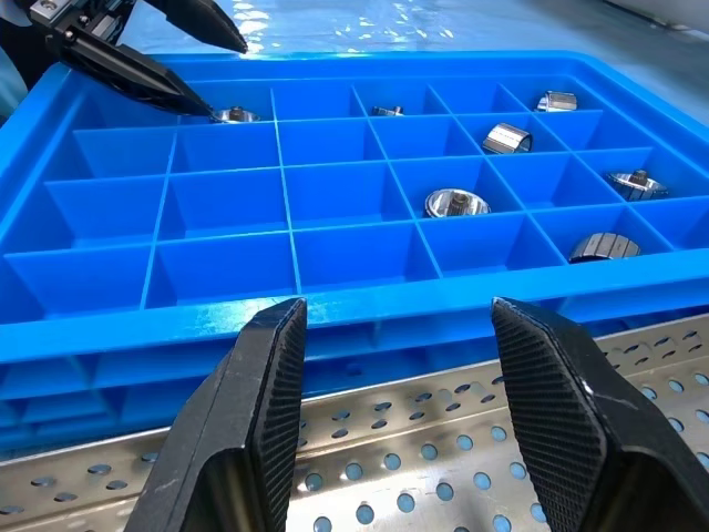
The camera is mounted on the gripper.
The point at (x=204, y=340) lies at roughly 5 inches from the camera.
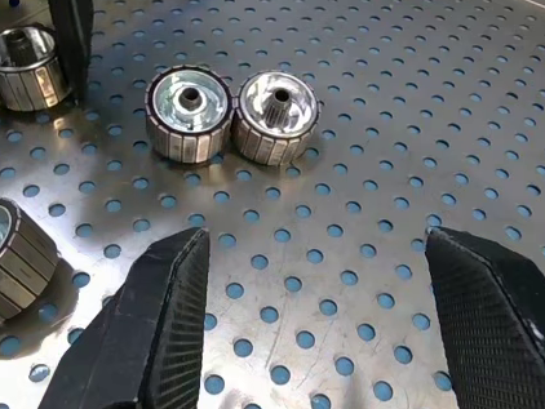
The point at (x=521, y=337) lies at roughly 3 inches from the camera.
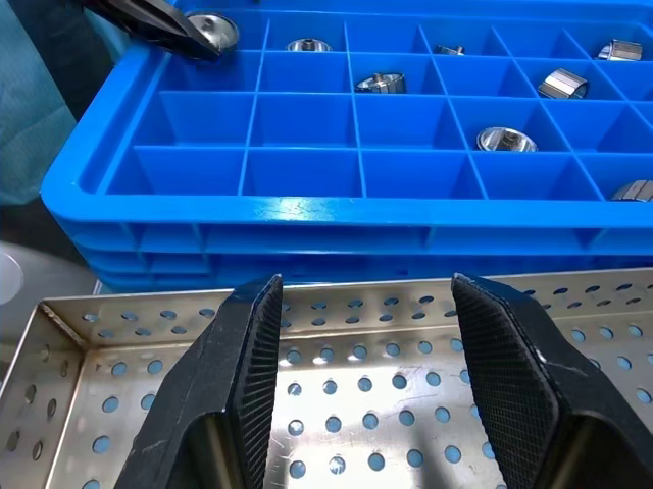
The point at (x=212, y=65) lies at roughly 10 inches from the camera.
